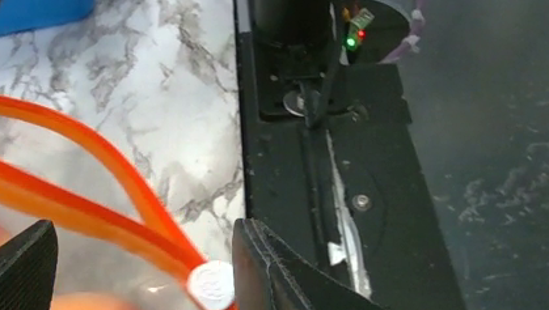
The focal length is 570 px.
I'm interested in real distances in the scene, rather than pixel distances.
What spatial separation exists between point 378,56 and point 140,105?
0.201m

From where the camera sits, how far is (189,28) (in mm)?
520

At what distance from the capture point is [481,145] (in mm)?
437

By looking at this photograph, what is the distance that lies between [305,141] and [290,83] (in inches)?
2.16

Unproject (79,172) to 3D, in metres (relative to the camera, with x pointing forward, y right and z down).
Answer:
(0.412, -0.148, 0.013)

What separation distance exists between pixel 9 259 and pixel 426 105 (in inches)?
15.65

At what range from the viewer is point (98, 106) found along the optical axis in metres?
0.456

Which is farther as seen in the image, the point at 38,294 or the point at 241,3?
the point at 241,3

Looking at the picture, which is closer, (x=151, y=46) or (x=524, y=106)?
(x=524, y=106)

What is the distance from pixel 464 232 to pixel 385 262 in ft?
0.187

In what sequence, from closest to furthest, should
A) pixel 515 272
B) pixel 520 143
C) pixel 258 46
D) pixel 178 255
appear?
pixel 178 255
pixel 515 272
pixel 520 143
pixel 258 46

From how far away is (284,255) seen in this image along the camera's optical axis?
0.117 meters

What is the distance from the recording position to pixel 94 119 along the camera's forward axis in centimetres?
44.6

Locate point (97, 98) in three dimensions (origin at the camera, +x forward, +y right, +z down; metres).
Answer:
(0.460, -0.148, -0.048)

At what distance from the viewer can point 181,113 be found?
0.453 m

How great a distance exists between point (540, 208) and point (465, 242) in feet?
0.193

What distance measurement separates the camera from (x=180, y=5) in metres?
0.540

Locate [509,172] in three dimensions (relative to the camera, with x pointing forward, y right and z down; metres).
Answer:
(0.423, 0.158, 0.012)

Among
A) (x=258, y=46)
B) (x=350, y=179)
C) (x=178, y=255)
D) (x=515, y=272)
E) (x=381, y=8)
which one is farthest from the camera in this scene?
(x=381, y=8)

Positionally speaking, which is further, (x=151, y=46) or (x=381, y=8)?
(x=381, y=8)

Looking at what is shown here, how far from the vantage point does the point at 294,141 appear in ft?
1.435

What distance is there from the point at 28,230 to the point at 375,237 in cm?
28.8

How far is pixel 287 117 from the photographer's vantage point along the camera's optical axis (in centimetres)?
44.7
